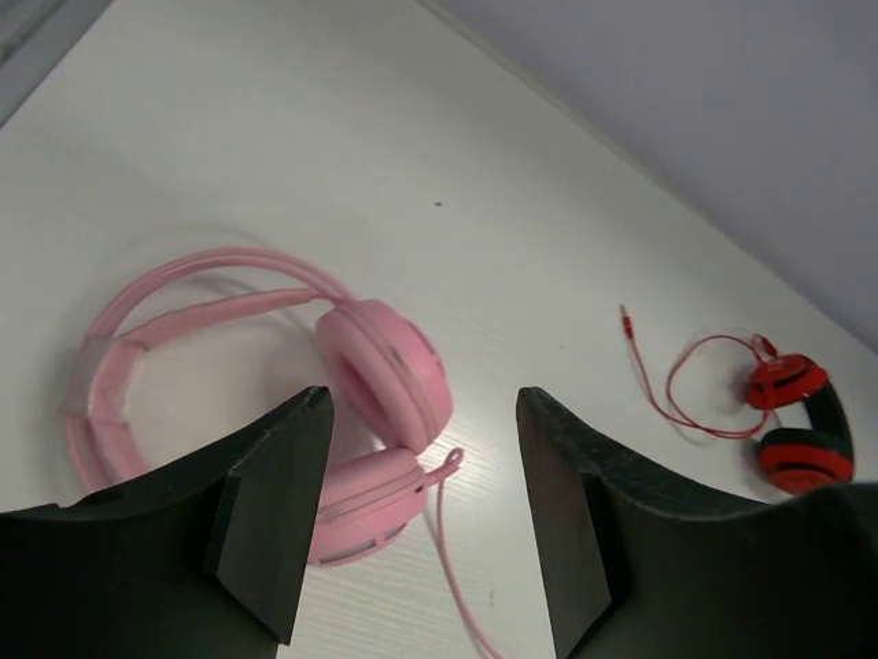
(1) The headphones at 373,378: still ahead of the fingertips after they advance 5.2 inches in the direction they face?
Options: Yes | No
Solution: No
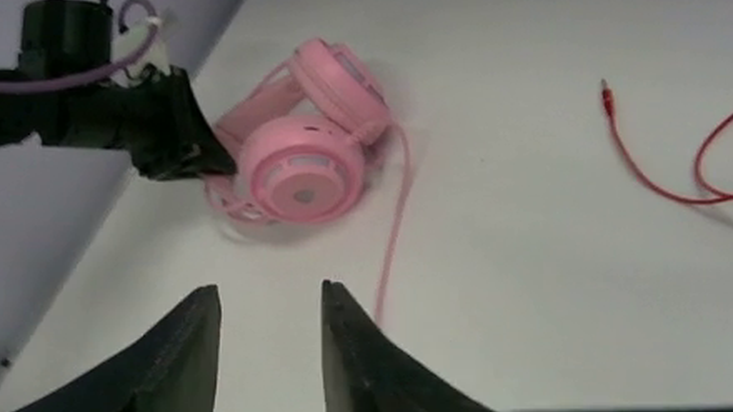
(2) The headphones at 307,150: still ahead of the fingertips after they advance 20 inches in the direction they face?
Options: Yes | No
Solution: No
